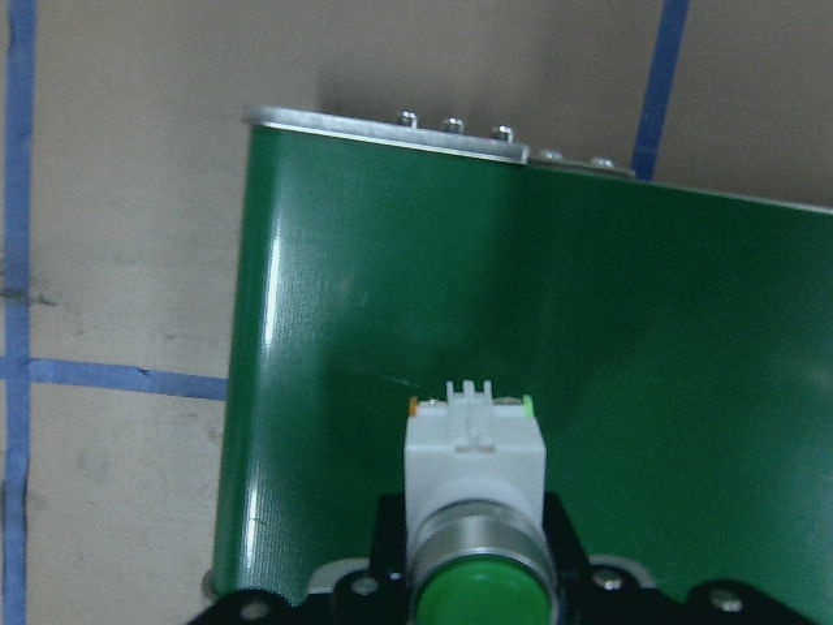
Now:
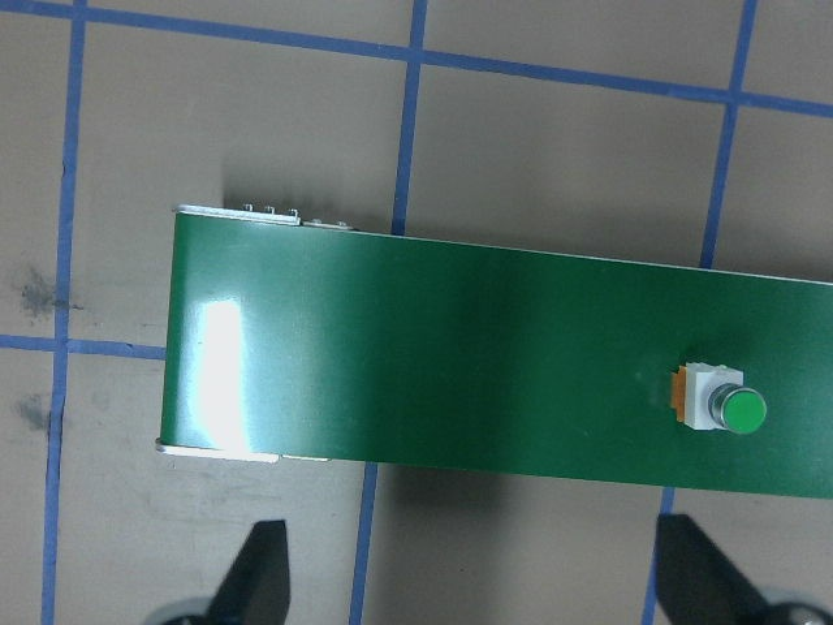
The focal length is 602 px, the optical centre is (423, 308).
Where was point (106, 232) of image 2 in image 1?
[95, 162]
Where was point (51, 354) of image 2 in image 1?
[3, 384]
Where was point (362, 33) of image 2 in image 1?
out of view
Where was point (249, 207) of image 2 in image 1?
[410, 120]
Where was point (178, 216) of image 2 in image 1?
[258, 132]
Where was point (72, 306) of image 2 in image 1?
[35, 300]
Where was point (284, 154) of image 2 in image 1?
[440, 19]
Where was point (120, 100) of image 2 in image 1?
out of view
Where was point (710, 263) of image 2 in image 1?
out of view
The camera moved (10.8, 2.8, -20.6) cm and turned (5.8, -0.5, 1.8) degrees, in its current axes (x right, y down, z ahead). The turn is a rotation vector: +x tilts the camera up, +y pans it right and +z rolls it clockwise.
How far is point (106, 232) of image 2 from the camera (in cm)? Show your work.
In image 1: (95, 162)
Lens distortion: small
With the camera's turn undone = (95, 162) rotated by (-5.8, 0.5, -1.8) degrees = (104, 236)
Shift in y = 236 − 232 = 4 px, too small to triangulate
Depth ≈ 44.4 cm
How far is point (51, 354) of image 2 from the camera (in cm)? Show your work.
In image 1: (3, 384)
Lens distortion: small
With the camera's turn undone = (3, 384) rotated by (-5.8, 0.5, -1.8) degrees = (6, 460)
Shift in y = 460 − 354 = 106 px
Pixels from centre = 460 − 308 = 152 px
Depth = (focal length × move down − pixels from centre × move ahead) ÷ shift = (602 × 2.8 − 152 × (-20.6)) ÷ 106 = (1685.6 − (-3131.2)) ÷ 106 = 4816.8 ÷ 106 = 45.4 cm
